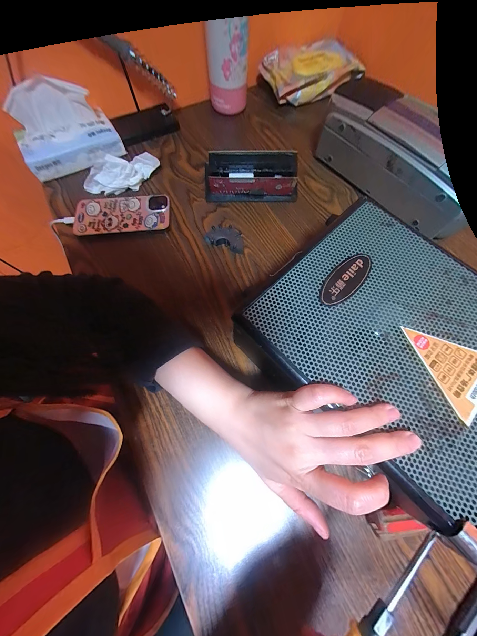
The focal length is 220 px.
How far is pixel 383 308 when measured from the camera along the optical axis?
7.83 inches

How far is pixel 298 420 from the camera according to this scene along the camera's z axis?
166 millimetres

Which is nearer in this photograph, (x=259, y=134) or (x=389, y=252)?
(x=389, y=252)

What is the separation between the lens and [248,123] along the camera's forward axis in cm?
41.0

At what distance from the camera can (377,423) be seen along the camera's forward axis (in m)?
0.159

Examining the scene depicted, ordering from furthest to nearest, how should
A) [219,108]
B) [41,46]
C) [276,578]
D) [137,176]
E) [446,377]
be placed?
[219,108] > [137,176] > [41,46] > [276,578] > [446,377]

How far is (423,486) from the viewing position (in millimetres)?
153

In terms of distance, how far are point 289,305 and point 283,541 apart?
9.48 inches

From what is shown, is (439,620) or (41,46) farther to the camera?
(41,46)

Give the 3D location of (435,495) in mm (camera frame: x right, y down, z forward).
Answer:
(137, 124, 151)

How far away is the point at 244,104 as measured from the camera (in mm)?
413

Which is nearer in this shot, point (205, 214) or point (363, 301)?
point (363, 301)

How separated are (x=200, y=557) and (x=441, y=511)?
213 millimetres

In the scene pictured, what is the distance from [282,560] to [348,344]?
22.4 centimetres

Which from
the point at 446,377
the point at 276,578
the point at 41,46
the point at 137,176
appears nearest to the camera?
the point at 446,377

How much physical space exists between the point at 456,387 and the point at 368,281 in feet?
0.361

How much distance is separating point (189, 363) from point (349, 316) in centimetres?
15.8

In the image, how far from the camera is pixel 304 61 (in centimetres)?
40.1

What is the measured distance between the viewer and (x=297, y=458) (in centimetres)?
16.1

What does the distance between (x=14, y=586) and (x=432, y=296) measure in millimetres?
342

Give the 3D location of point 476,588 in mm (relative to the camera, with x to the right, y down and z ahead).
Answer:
(220, 250, 201)

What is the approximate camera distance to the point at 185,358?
0.217m

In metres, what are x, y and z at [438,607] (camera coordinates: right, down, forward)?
(0.184, 0.266, 0.200)
